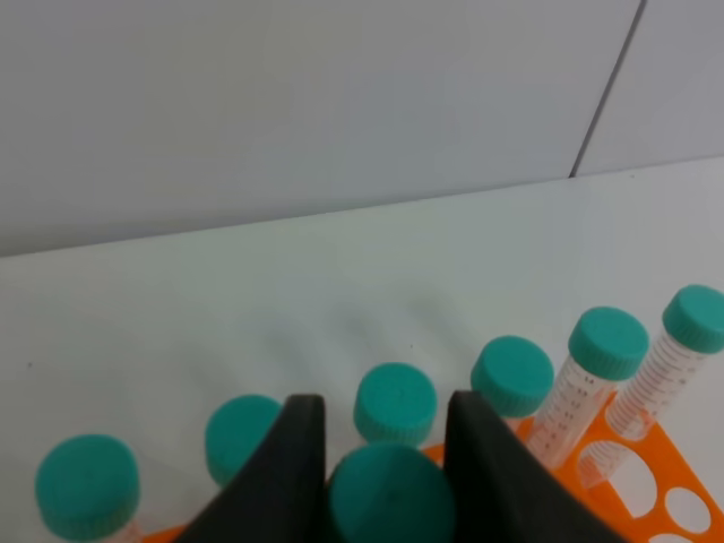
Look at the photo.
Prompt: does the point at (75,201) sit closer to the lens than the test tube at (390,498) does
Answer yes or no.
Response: no

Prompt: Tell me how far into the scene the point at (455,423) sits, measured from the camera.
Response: Close to 11.0 cm.

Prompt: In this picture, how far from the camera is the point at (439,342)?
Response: 37.3 cm or so.

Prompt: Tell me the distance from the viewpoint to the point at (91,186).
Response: 37.6 cm from the camera.

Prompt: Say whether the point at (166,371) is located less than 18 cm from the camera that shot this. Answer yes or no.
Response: no

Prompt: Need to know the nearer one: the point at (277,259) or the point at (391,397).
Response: The point at (391,397) is closer.

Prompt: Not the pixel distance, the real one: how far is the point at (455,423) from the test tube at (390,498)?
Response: Approximately 1.7 cm.

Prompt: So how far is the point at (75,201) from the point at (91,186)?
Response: Approximately 1.4 cm.

